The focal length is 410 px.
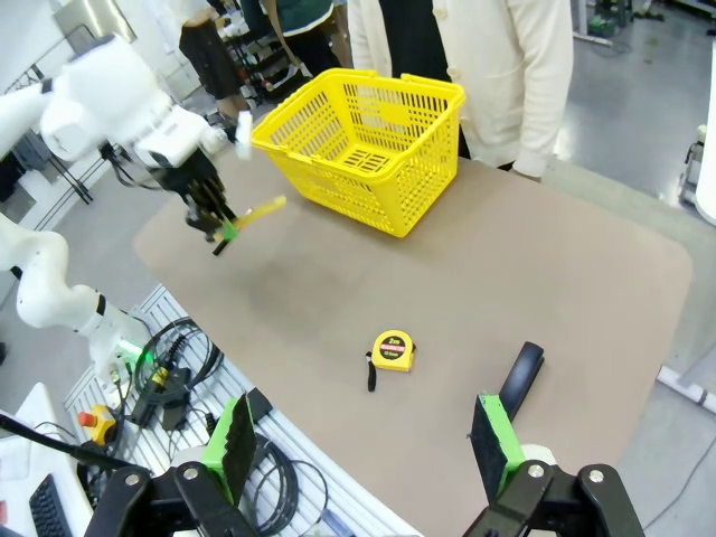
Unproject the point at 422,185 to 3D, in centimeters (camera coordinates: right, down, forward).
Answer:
(10.7, -15.6, 66.3)

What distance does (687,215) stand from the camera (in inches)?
58.14

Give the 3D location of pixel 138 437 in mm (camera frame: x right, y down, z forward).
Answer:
(-529, 384, 824)

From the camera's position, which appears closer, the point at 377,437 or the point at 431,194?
the point at 377,437

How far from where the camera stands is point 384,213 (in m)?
0.645

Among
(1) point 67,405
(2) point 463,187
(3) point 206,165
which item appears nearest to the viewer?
(3) point 206,165

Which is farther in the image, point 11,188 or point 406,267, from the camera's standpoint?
point 11,188

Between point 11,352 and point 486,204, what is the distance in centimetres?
372.5

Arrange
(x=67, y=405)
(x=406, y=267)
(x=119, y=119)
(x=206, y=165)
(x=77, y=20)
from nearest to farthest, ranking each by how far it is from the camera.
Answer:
(x=119, y=119) → (x=206, y=165) → (x=406, y=267) → (x=67, y=405) → (x=77, y=20)

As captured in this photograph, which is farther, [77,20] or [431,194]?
[77,20]

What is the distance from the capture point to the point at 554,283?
0.581 metres

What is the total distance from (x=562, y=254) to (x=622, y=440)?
30.9 centimetres

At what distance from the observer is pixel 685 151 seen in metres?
1.666

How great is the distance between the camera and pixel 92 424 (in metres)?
0.784

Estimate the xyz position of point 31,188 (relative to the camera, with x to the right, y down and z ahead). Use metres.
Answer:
(-3.260, -0.896, 3.041)

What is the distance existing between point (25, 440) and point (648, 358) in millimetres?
1516

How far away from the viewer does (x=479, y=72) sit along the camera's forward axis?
667 millimetres

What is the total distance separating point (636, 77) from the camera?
210.4 centimetres

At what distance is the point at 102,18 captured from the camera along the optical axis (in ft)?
9.254

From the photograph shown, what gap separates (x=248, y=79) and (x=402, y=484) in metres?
3.243

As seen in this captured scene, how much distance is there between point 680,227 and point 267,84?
9.732 feet

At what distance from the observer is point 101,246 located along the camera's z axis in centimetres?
280.0

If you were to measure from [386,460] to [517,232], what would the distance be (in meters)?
0.424
